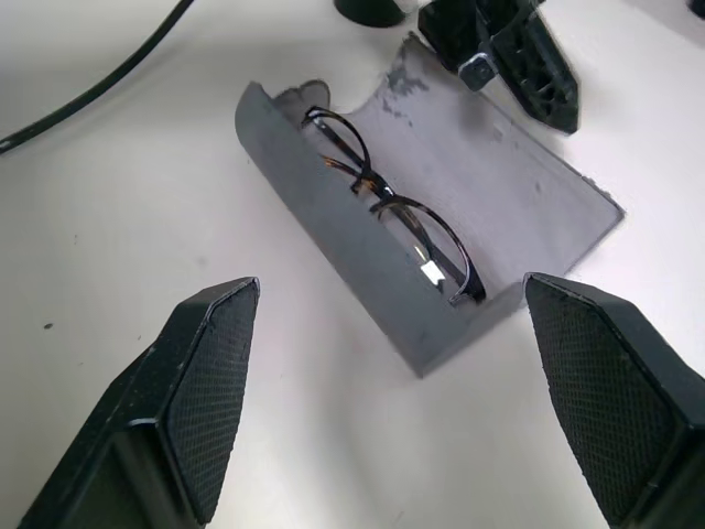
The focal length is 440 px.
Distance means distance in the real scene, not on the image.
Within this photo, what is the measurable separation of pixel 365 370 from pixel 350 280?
0.040 m

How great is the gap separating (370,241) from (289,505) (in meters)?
0.098

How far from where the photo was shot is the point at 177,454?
6.0cm

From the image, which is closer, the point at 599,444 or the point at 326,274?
the point at 599,444

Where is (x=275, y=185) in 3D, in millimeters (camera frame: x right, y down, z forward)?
(-35, -38, 213)

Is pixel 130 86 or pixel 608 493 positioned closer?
pixel 608 493

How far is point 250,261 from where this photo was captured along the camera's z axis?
19.3 centimetres

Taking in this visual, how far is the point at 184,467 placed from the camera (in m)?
0.062

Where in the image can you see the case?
(485,182)

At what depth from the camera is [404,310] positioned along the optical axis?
168mm

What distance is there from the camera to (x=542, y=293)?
0.093m

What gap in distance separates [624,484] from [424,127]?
21.7 centimetres

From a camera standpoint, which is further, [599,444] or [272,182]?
[272,182]

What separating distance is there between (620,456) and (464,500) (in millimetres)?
95

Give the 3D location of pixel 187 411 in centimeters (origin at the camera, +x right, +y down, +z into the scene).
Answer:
(-2.3, 2.2, 6.3)

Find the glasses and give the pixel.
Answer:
[387, 209]

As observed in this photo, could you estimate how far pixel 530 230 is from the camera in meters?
0.216

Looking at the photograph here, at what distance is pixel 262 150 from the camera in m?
0.213

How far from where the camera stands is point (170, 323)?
71 millimetres
